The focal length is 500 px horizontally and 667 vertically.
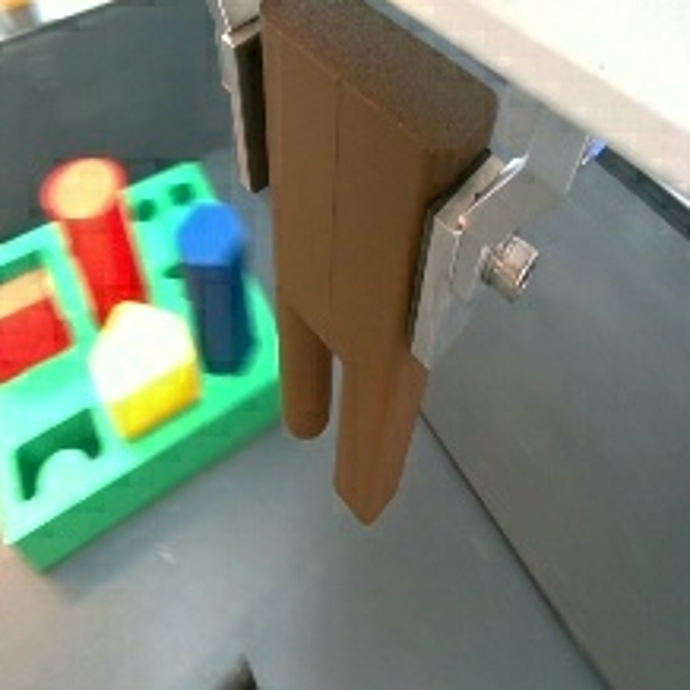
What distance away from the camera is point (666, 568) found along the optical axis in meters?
0.343

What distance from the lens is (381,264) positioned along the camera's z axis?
12.8 cm

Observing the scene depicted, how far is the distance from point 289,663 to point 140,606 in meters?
0.117

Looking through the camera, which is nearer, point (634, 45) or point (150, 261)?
point (634, 45)

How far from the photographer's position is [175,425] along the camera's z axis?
38.0 centimetres

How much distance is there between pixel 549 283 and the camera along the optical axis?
1.289 feet

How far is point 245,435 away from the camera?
0.430m

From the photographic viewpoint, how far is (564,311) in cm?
38.6

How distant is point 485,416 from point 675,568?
147 mm

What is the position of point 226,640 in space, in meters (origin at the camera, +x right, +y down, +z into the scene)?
(-0.088, 0.164, 0.362)

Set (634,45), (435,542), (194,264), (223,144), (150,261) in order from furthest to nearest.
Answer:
(223,144) > (150,261) > (435,542) > (194,264) > (634,45)

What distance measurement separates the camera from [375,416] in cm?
16.6

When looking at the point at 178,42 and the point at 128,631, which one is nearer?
the point at 128,631

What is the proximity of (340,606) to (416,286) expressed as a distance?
0.299 metres

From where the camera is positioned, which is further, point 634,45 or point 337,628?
point 337,628

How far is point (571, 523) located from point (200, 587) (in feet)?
0.930

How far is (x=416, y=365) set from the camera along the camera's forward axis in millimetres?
156

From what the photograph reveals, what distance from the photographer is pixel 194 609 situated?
0.370m

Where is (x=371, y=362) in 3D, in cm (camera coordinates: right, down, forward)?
(0.8, 0.4, 15.2)

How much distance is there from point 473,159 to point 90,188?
32.6 cm

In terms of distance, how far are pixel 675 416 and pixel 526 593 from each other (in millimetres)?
146

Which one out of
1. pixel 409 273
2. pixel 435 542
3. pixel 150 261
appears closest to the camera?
pixel 409 273

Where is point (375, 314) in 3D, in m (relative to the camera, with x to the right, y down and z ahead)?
(0.008, -0.006, 0.140)
